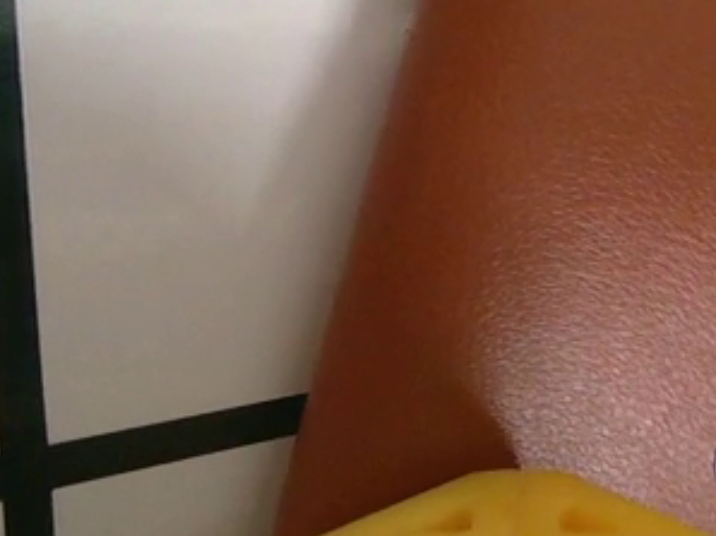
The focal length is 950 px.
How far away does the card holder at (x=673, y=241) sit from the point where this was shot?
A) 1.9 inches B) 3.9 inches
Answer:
B
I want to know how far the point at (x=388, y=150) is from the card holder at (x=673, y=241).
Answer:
1.3 inches.
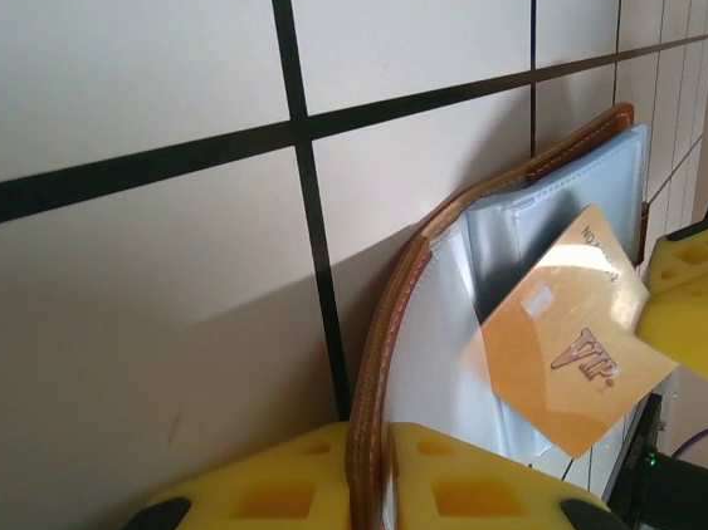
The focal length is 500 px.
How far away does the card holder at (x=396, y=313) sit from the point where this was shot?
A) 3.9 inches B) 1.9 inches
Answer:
A
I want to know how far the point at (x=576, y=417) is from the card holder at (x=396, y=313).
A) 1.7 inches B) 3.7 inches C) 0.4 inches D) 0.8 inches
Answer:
B
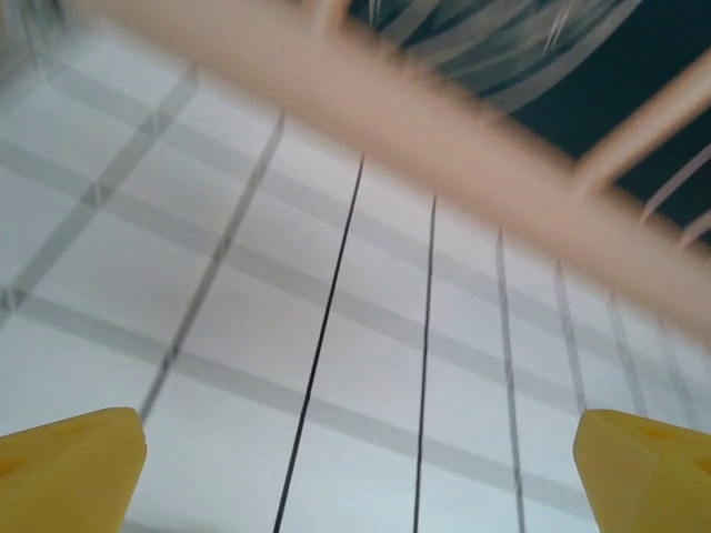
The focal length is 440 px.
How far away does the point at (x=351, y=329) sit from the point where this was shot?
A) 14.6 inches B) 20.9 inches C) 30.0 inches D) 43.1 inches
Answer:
A
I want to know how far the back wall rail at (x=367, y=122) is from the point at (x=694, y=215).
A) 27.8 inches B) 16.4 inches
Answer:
B
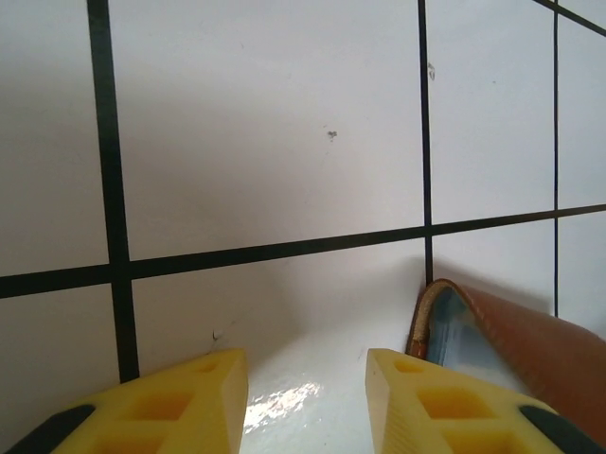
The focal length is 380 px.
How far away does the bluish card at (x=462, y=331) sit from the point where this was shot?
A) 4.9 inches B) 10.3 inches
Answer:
A
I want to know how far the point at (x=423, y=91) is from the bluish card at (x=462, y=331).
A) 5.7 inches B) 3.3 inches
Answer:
B
